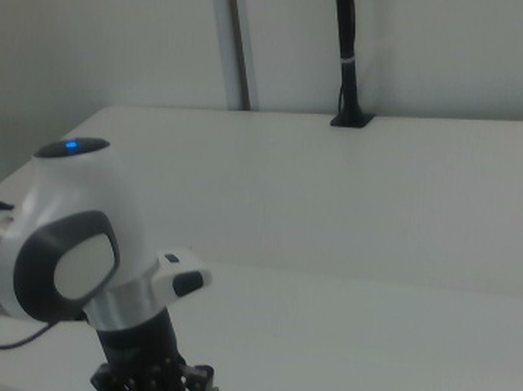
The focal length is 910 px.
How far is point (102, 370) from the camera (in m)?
0.972
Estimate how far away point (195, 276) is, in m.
0.888
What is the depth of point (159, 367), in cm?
92.3
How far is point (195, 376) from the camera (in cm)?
92.2
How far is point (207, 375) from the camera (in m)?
0.924
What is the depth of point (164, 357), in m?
0.907
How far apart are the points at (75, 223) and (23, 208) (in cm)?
4.6
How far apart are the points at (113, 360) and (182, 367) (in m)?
0.072
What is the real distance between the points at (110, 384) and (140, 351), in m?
0.094
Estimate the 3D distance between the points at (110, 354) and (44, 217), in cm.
18.6
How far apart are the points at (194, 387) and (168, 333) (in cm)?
6.2
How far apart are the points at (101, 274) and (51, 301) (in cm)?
5.4
